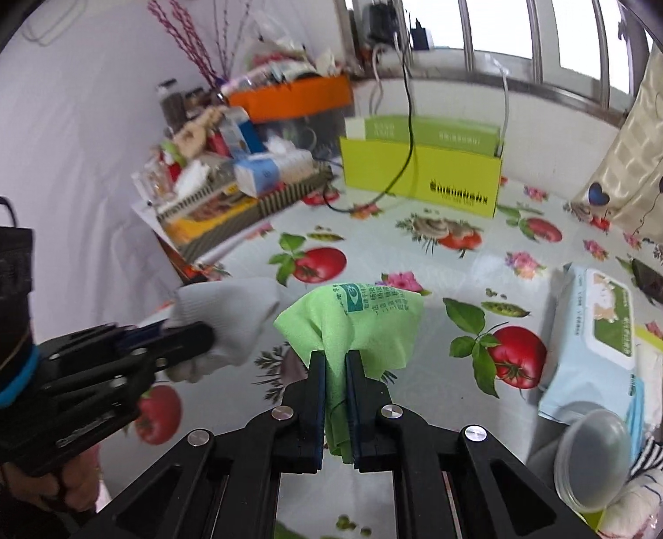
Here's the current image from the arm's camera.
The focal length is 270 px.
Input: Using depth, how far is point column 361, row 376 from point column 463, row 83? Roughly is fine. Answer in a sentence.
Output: A string stretched from point column 361, row 376 to point column 463, row 83 would measure 57 centimeters.
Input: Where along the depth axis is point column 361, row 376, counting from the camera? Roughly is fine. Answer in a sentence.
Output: The image puts point column 361, row 376 at a depth of 10 centimeters.
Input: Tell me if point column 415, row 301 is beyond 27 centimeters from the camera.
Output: No
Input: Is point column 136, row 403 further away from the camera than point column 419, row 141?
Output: No
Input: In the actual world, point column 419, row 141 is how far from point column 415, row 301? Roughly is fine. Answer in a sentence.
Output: The 3D distance between point column 419, row 141 and point column 415, row 301 comes to 31 centimeters.
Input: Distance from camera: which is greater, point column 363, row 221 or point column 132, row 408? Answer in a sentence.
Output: For point column 363, row 221 versus point column 132, row 408, the deeper object is point column 363, row 221.
